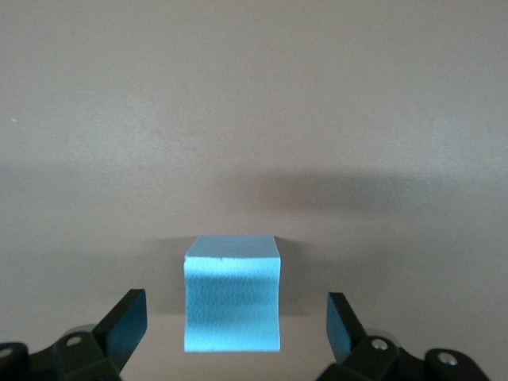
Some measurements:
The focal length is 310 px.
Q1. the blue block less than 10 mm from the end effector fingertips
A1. No

